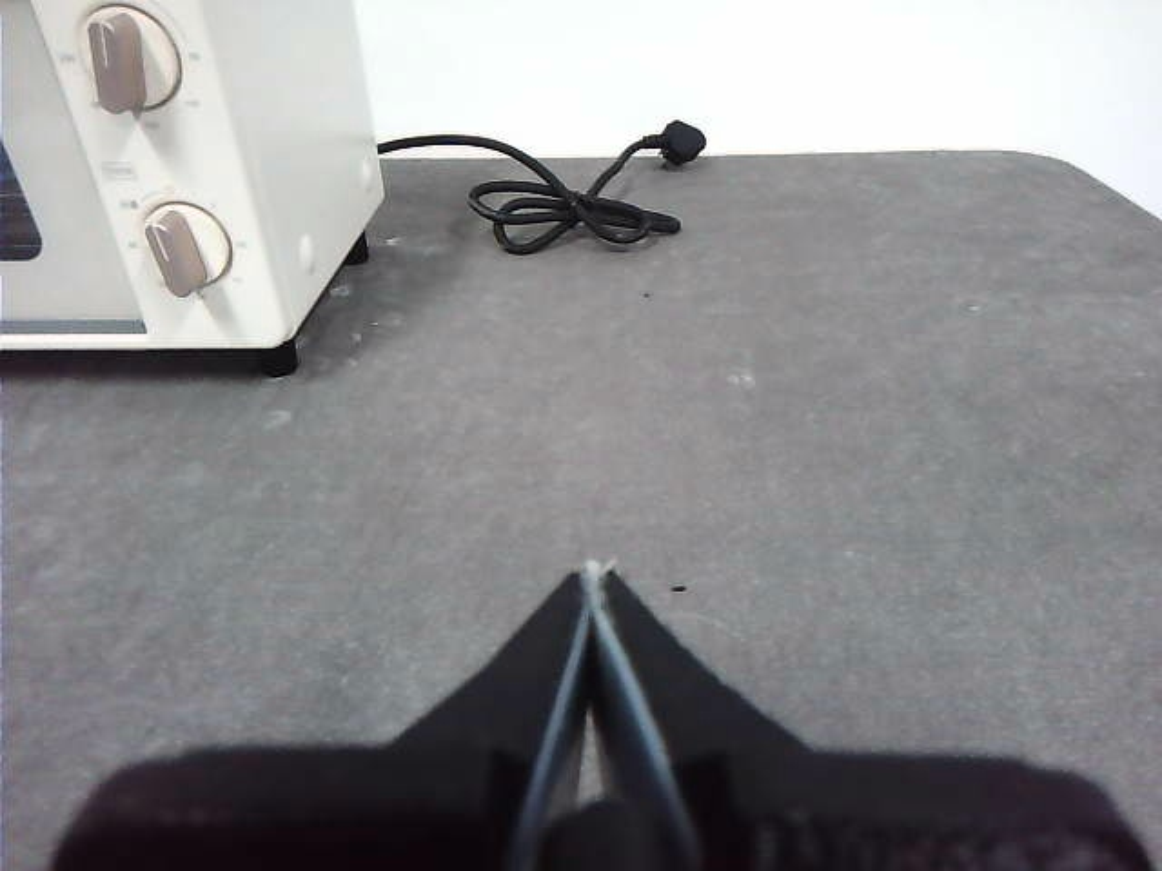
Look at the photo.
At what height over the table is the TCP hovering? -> Approx. 11.5 centimeters.
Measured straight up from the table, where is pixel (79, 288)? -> Approx. 5.9 centimeters.
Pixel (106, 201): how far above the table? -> Approx. 10.0 centimeters.
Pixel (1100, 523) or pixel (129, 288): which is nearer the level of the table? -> Pixel (1100, 523).
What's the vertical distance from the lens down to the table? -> Approx. 21.2 centimeters.
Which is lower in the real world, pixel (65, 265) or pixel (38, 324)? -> Pixel (38, 324).
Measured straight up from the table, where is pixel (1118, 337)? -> Approx. 0.0 centimeters.
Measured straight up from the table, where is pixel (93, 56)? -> Approx. 15.6 centimeters.
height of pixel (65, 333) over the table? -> Approx. 3.7 centimeters.
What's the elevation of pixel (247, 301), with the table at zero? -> Approx. 5.3 centimeters.
